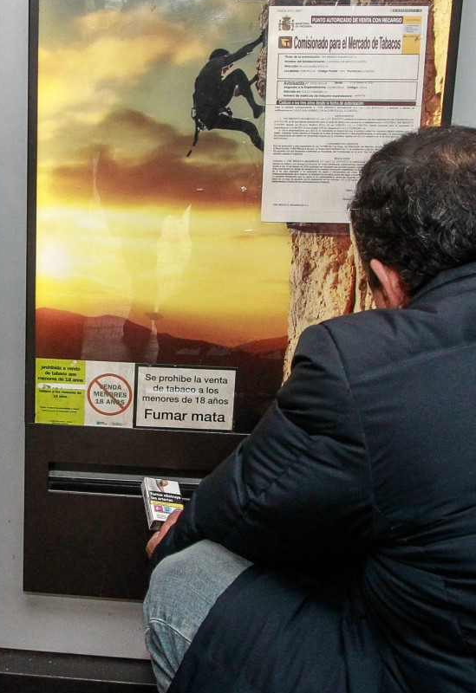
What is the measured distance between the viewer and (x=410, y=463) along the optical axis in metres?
0.78

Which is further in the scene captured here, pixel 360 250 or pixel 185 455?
pixel 185 455

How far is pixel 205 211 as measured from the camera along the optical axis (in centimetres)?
140

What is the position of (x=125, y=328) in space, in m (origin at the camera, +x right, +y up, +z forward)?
(-0.21, 0.03, 1.48)

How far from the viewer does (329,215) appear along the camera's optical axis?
4.58 ft

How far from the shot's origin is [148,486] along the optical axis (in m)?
1.46

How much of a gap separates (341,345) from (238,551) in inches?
13.5

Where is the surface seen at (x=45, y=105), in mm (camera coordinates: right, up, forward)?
(-340, 428, 1386)

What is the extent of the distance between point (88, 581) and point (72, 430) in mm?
318

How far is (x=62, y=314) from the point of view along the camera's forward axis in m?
1.49

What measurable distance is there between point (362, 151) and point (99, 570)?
3.17 ft

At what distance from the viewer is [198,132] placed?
4.47 feet

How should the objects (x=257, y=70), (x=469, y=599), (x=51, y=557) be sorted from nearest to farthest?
(x=469, y=599), (x=257, y=70), (x=51, y=557)

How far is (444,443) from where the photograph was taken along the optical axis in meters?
0.76

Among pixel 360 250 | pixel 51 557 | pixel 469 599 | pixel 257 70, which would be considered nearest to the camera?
pixel 469 599

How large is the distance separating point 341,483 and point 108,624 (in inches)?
40.2

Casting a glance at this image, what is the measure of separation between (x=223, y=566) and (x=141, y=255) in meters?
0.58

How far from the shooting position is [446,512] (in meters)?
0.76

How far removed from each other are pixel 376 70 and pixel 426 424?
772 millimetres

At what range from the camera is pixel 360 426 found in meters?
0.80

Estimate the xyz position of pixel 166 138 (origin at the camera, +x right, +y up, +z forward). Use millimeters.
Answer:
(-125, 368, 1372)

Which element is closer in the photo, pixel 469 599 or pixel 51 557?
pixel 469 599
